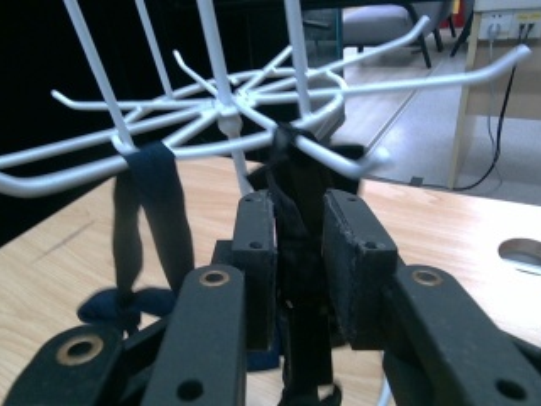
The z-distance from the camera to the dark blue fabric strap seen at (153, 210) is 118 mm.
The scene depth at the surface at (470, 148) is 1698 mm.
The depth of the surface at (423, 290) is 66 mm.
Of the pair the surface at (479, 115) and the surface at (146, 246), the one farther out is the surface at (479, 115).
Checking the surface at (491, 153) against the surface at (459, 70), the one with less depth is the surface at (491, 153).
The image puts the surface at (530, 234) at a depth of 350 mm.
distance from the dark blue fabric strap seen at (153, 210) to the surface at (491, 153) is roughly 1878 mm
